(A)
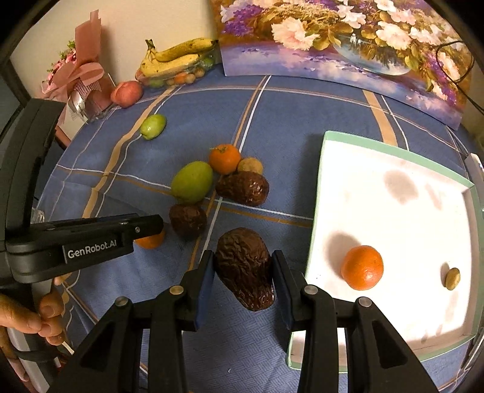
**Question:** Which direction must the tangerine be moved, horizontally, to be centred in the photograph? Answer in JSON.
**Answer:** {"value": "left"}

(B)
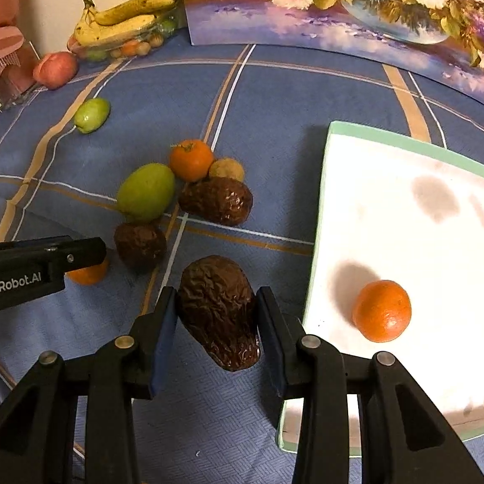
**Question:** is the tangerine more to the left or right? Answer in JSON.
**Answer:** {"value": "right"}

